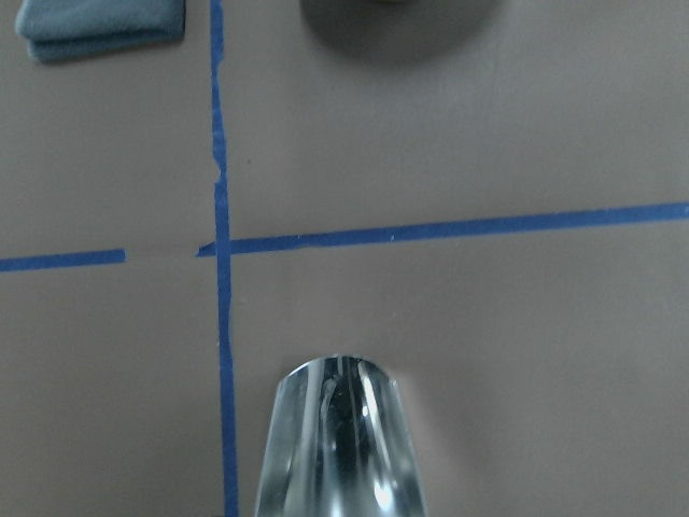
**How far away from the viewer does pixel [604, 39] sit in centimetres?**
30 cm

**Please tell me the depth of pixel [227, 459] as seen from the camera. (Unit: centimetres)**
32 cm

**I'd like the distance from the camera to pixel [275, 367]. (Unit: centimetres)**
32 cm

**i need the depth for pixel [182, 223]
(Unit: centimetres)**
34 cm

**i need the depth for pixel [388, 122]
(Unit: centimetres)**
32 cm

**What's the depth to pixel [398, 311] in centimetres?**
31 cm

